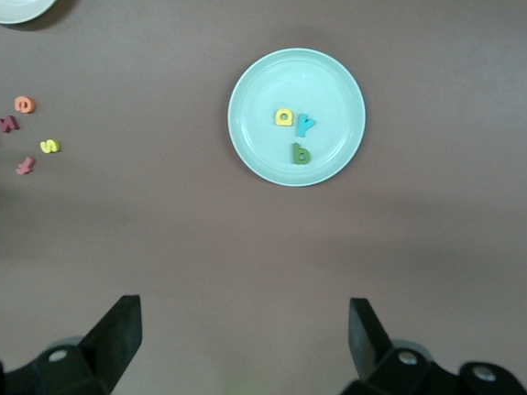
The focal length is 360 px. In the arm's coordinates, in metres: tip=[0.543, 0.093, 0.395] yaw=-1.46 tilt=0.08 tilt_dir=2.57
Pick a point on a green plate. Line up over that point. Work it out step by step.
Green plate: pixel (301, 81)
Going straight down, the gripper lands at: (274, 170)
Gap right in the image ≈ 0.040 m
Gap up in the image ≈ 0.133 m
Image right, in the arm's axes = (cos(yaw), sin(yaw)) = (cos(-1.46), sin(-1.46)) = (0.111, -0.994)
Image up, in the arm's axes = (-sin(yaw), cos(yaw)) = (0.994, 0.111)
Move = gap right · image right + gap up · image up = 0.040 · (0.111, -0.994) + 0.133 · (0.994, 0.111) = (0.137, -0.025) m
Goal = tip + move = (0.543, 0.093) + (0.137, -0.025) = (0.680, 0.068) m
Distance to move = √(0.137² + (-0.025)²) = 0.139 m
Lined up already (within 0.02 m)? 0.139 ≥ 0.02, so no
